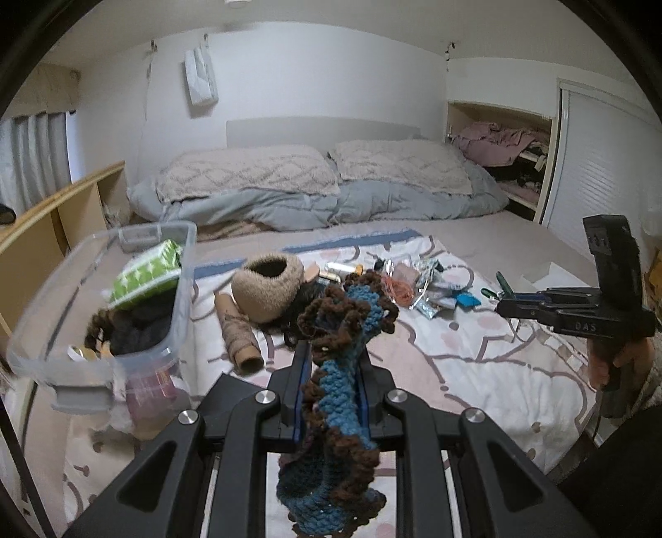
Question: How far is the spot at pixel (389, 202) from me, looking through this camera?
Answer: It's 0.966 meters away.

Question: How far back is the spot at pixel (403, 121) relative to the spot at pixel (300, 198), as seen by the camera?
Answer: Depth difference is 0.412 meters.

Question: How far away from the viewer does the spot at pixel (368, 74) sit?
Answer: Maybe 1.050 meters.

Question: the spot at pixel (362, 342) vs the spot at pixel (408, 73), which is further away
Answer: The spot at pixel (408, 73) sits farther back.

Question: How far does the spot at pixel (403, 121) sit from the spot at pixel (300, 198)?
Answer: 0.980 meters or so.

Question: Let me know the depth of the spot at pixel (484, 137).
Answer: It's about 1.154 meters away.

